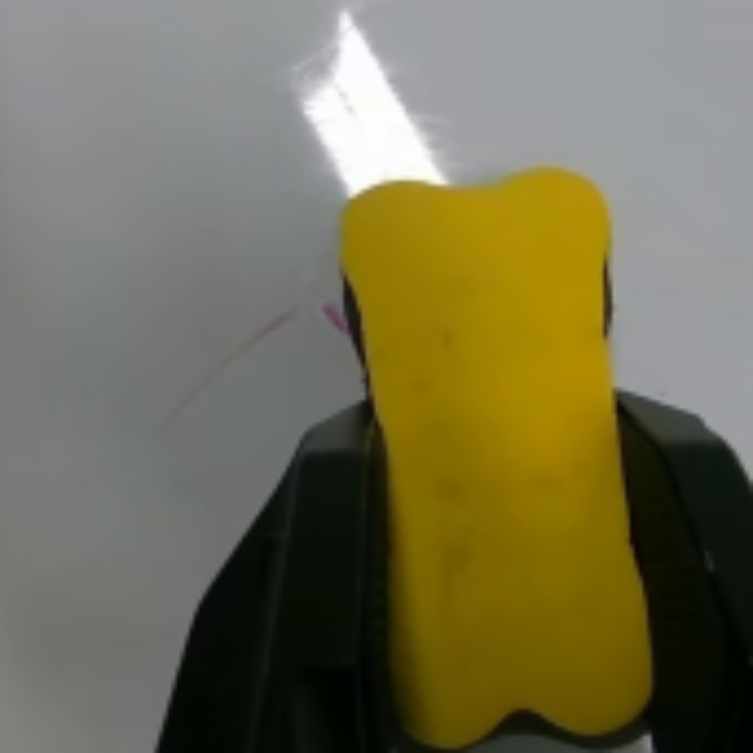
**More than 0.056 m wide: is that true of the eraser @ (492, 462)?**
nope

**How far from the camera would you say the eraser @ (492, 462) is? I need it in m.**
approx. 0.084 m

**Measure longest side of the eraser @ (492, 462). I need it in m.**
approx. 0.058 m

